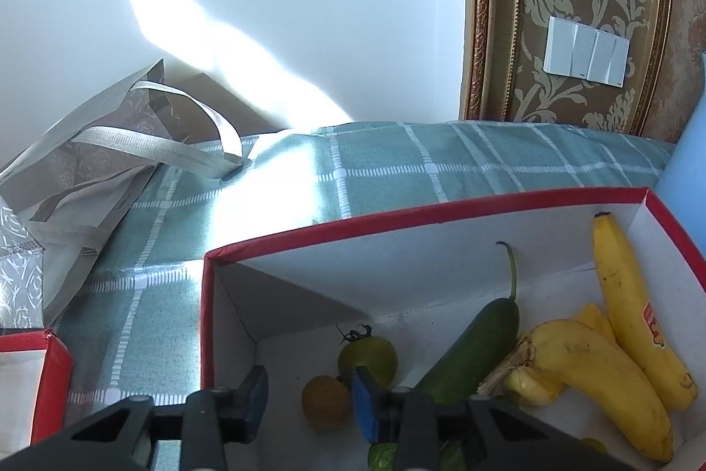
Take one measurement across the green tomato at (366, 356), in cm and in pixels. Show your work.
Physical size ≈ 3.3 cm
Edges: (339, 354), (397, 359)
Size in the image = √((397 - 339)² + (359 - 354)²) = 58 px
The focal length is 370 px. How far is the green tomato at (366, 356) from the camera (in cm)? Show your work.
Depth = focal length × physical size / size in the image = 370 × 3.3 / 58 = 21.1 cm
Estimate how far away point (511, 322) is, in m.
0.20
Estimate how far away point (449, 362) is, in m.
0.19
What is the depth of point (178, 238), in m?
0.32
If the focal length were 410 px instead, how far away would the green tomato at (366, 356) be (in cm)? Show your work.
Depth = focal length × physical size / size in the image = 410 × 3.3 / 58 = 23.3 cm
